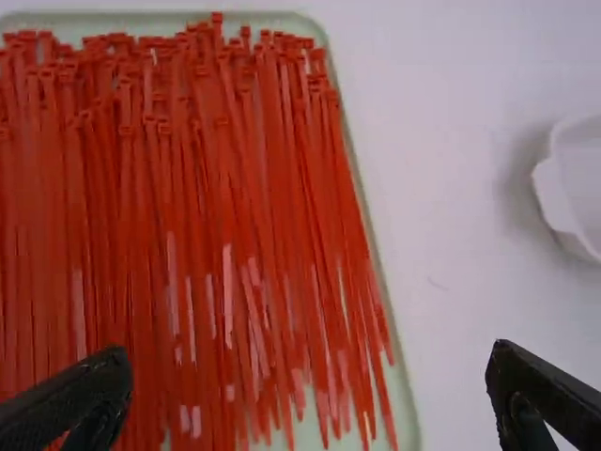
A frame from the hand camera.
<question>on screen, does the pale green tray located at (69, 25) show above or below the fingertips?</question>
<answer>above</answer>
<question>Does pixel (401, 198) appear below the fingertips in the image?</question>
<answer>no</answer>
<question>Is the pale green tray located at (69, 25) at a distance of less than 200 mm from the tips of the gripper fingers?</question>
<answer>no</answer>
